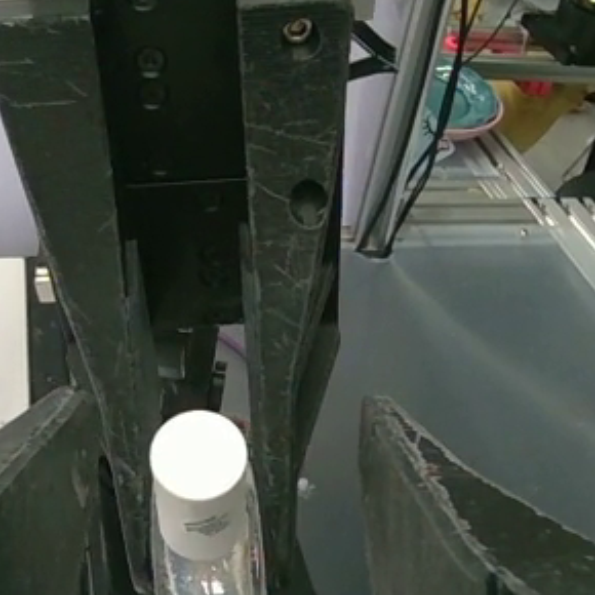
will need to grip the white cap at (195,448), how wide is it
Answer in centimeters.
1.5
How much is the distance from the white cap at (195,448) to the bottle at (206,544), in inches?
0.8
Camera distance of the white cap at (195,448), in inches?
5.6
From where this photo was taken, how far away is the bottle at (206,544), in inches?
6.0
